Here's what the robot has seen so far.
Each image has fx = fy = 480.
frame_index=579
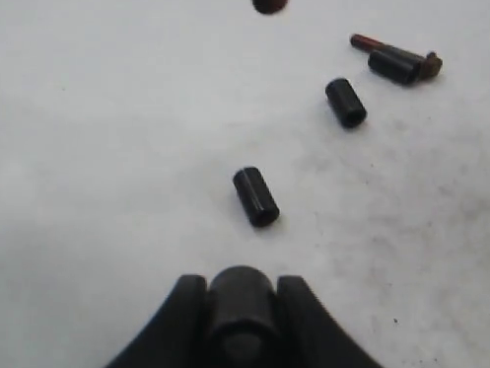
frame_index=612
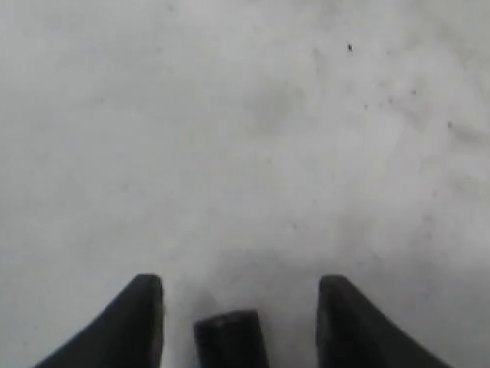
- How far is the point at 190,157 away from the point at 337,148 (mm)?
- 46 mm.
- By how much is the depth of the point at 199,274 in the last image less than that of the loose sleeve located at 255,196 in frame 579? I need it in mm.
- 133 mm.
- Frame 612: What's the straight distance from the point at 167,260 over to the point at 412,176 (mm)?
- 77 mm.
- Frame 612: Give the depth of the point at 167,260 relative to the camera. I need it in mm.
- 147 mm.
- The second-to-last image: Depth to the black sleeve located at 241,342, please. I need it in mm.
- 94 mm.
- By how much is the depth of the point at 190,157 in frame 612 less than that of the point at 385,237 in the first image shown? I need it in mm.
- 120 mm.
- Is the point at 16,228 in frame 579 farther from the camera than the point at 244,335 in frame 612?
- Yes.
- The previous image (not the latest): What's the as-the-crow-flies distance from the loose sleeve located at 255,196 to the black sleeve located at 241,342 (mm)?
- 186 mm.
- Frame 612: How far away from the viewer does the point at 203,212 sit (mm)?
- 148 mm.
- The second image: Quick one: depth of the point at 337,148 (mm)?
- 146 mm.
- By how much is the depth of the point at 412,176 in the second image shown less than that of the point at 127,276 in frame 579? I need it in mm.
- 124 mm.
